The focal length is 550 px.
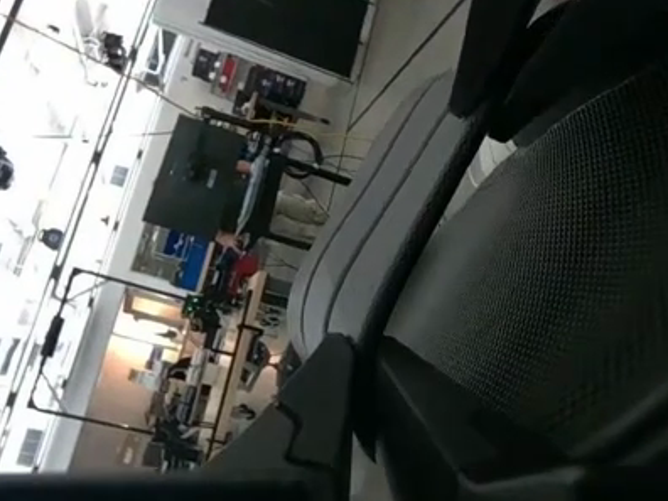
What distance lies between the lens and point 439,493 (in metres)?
0.062

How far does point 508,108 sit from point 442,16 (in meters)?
3.966

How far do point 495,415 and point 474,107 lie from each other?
0.187 ft

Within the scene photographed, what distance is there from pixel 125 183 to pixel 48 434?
2110mm

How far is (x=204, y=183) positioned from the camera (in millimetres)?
3117

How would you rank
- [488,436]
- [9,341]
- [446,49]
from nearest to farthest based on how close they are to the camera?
[488,436] < [446,49] < [9,341]

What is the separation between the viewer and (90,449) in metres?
4.223

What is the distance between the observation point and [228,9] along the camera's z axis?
4765mm

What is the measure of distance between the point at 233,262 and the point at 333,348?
332.9 cm

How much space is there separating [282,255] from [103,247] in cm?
190.8

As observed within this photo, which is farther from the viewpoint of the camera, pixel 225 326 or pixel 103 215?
pixel 103 215

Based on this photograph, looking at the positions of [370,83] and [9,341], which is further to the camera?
[370,83]

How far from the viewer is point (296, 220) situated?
3472 mm

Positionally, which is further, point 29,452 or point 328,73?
point 328,73

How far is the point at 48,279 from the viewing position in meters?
4.234

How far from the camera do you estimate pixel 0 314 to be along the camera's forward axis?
4046 millimetres

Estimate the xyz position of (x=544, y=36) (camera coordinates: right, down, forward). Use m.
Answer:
(0.034, -0.035, 0.091)

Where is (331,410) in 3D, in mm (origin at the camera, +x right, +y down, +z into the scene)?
(0, 21, 72)

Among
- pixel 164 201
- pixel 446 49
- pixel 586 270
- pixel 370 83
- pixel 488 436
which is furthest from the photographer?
pixel 370 83

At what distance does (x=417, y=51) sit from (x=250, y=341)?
2.421 meters

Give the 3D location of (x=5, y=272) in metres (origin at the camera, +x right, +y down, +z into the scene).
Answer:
(-2.529, 0.168, 4.070)

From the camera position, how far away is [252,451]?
0.061 metres

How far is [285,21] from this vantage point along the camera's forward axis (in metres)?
4.909
